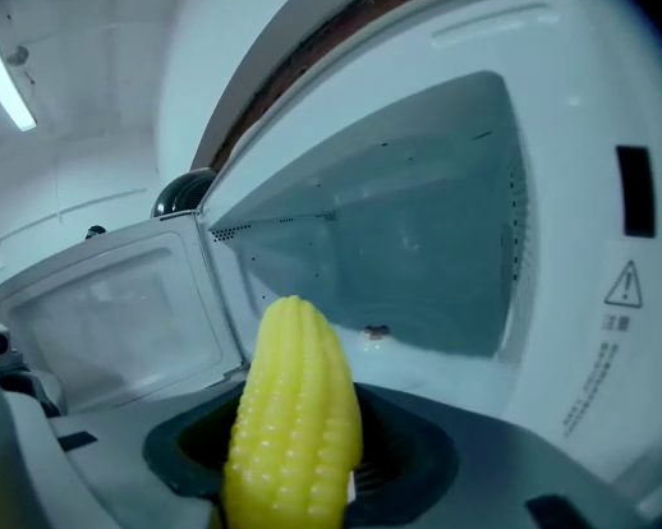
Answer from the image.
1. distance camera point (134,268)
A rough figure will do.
Depth: 7 inches.
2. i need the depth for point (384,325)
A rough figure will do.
About 10 inches.
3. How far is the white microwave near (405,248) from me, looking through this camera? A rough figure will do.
It's about 12 inches away.
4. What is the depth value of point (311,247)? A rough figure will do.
About 14 inches.
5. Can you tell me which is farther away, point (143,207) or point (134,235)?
Point (143,207) is deeper.
